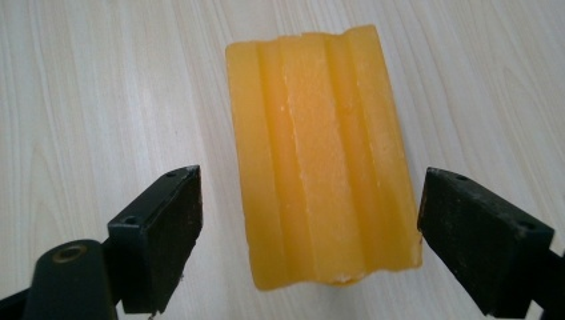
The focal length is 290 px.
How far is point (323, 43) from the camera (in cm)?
13.5
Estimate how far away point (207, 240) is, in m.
0.199
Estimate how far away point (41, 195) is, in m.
0.204
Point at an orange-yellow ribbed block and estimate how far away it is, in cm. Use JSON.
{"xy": [331, 207], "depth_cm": 12.0}
